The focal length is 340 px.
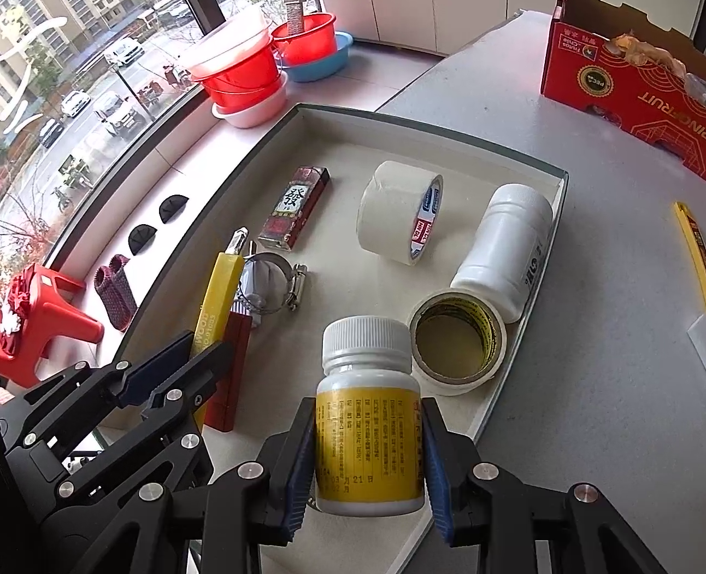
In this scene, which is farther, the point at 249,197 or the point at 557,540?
the point at 249,197

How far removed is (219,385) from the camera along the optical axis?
0.170 m

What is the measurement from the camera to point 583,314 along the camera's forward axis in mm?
166

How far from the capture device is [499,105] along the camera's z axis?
0.828 feet

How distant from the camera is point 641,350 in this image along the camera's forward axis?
14.7 centimetres

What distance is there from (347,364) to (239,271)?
9.4 cm

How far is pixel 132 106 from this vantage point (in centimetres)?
103.5

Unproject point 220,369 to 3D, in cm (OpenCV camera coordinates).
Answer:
(-6.5, 3.9, 15.1)

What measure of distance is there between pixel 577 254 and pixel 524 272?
0.075 meters

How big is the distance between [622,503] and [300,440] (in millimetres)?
186

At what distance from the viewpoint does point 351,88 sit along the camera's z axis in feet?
3.874

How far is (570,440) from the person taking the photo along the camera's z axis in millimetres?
139

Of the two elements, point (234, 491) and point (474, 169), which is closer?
point (234, 491)

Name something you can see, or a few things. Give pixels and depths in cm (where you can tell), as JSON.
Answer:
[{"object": "red cardboard fruit box", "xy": [656, 95]}, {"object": "flat yellowish tape roll", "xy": [457, 349], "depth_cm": 17.0}, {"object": "red mahjong-print box", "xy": [296, 207], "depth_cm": 21.8}, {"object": "yellow label", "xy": [369, 412], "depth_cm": 9.0}, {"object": "white tape roll", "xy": [401, 218], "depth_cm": 15.4}, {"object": "grey table", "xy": [612, 412], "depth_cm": 13.9}]

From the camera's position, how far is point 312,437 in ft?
0.309

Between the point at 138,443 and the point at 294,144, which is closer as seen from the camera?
the point at 138,443

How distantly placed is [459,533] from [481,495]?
0.037ft

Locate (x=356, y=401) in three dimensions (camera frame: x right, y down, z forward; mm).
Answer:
(1, 32, 92)
